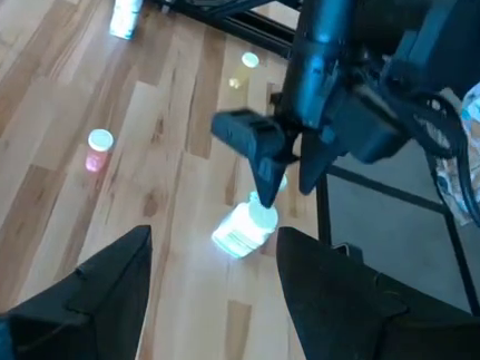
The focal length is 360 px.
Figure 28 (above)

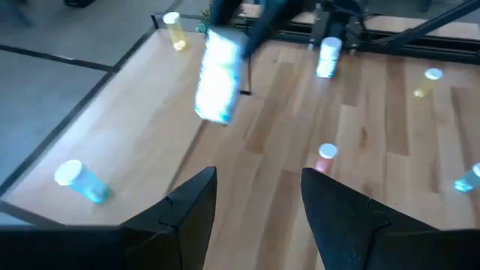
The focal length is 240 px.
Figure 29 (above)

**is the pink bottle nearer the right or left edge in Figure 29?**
right

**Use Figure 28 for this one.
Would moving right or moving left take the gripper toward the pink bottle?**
left

